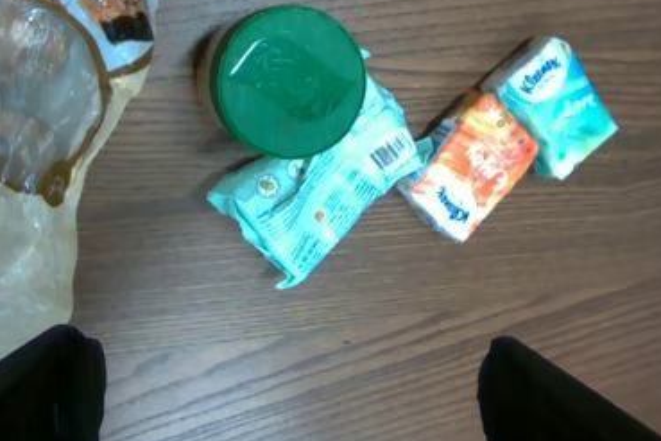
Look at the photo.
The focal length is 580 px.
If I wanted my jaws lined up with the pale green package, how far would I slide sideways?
Right 6 millimetres
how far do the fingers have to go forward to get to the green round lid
Approx. 164 millimetres
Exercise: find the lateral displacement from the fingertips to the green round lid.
Right 2 millimetres
